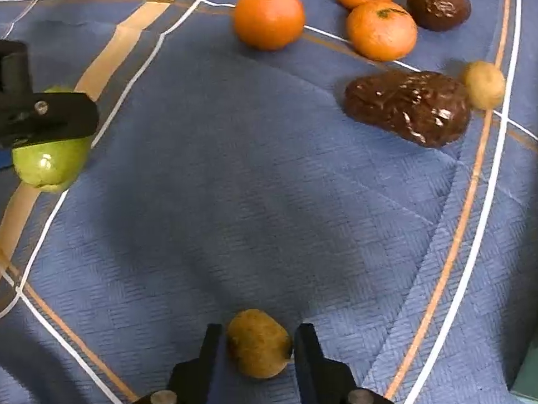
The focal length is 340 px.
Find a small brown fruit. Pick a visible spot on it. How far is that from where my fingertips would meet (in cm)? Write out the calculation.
Where the fingertips would meet: pixel (259, 340), depth ≈ 12.9 cm
Small brown fruit: pixel (258, 342), depth ≈ 11.6 cm
Forward = object depth − fingertip depth = 11.6 − 12.9 = -1.3 cm
Right of the fingertips ≈ 0.0 cm
Down from the fingertips ≈ -0.3 cm
Distance = √(forward² + right² + down²) = √((-1.3)² + 0.0² + (-0.3)²) = 1.3 cm
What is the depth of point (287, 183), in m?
0.14
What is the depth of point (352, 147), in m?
0.14
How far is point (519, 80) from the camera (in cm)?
13.5
